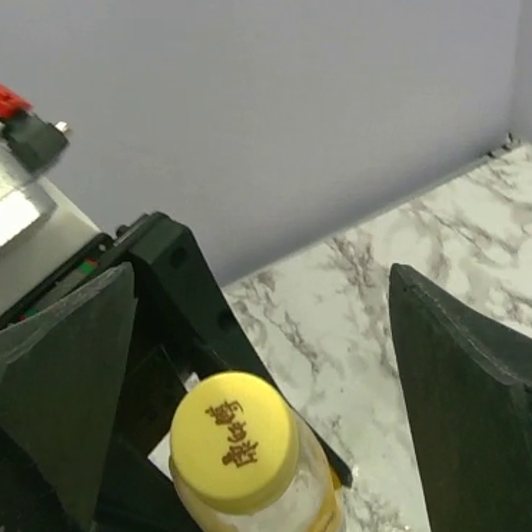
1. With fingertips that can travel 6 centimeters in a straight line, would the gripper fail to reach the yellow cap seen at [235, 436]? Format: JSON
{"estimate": false}
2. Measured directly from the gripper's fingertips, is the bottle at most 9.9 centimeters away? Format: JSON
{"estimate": true}
